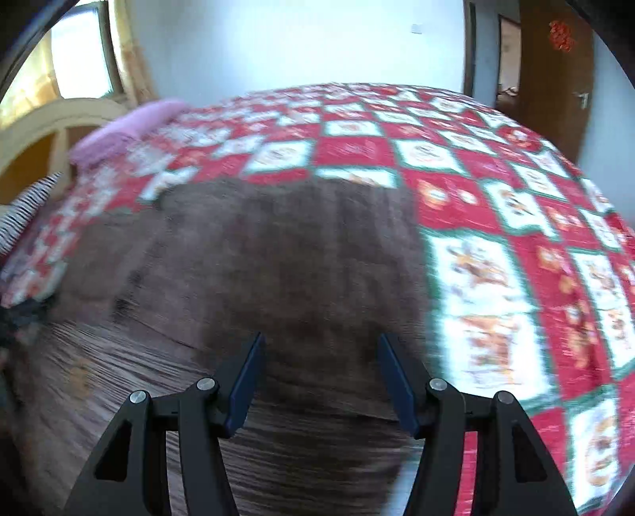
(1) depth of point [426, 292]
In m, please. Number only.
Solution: 0.135
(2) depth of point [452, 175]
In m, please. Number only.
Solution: 0.233
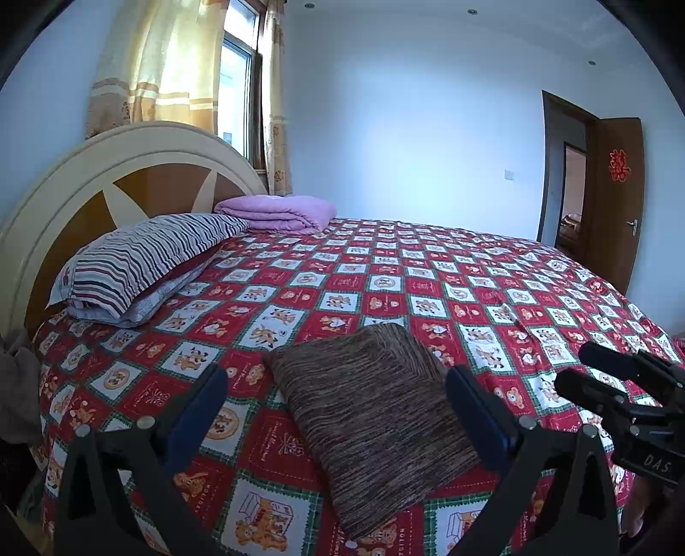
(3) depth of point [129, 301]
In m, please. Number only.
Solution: 0.348
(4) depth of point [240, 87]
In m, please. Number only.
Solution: 1.345
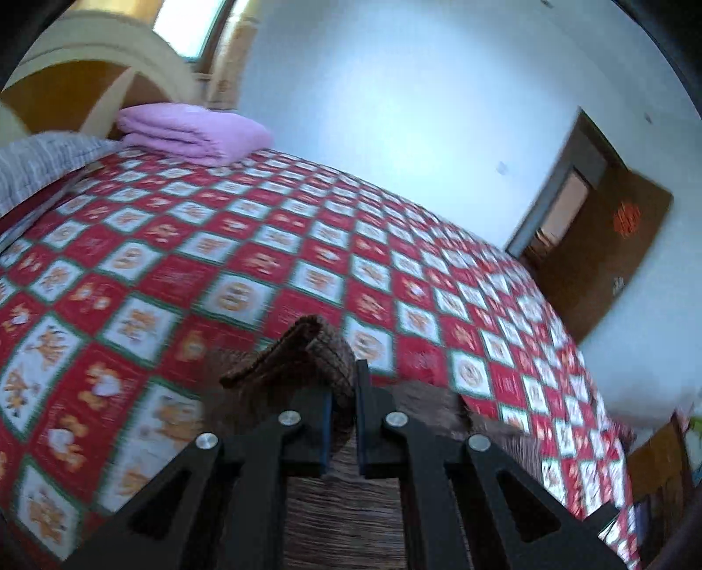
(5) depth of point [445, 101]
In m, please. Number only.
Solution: 1.448
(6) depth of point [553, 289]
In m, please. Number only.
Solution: 2.190
